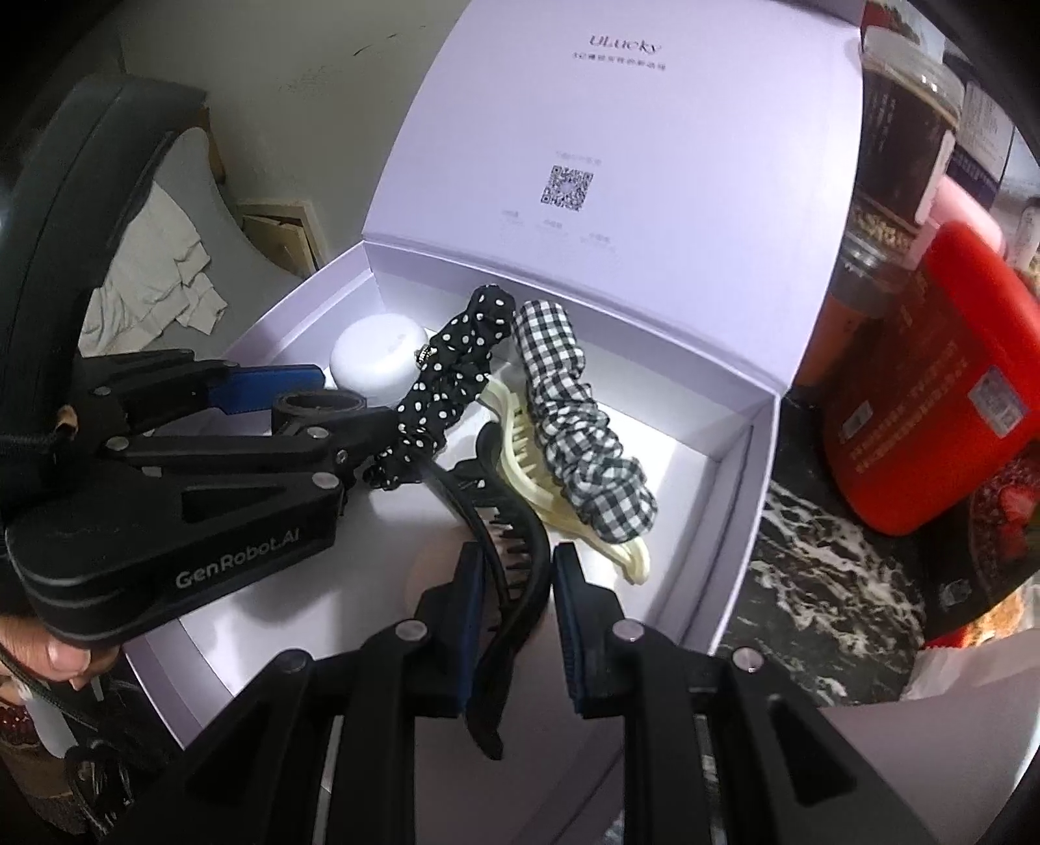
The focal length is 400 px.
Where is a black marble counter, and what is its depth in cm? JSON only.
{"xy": [819, 572], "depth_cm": 14.5}
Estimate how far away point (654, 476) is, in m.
0.170
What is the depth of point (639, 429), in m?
0.183
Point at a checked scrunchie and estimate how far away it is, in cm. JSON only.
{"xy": [579, 442], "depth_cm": 12.1}
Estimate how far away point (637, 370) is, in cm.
16.2
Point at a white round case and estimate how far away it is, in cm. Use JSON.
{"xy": [377, 355], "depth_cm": 16.6}
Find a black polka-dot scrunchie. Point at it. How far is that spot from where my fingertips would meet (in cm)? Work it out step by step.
Where the fingertips would meet: at (519, 560), depth ≈ 12.9 cm
Black polka-dot scrunchie: at (449, 384), depth ≈ 16.2 cm
Forward = object depth - fingertip depth = 16.2 - 12.9 = 3.3 cm
Right of the fingertips ≈ -2.9 cm
Down from the fingertips ≈ -6.3 cm
Total distance = √(forward² + right² + down²) = √(3.3² + (-2.9)² + (-6.3)²) = 7.7 cm
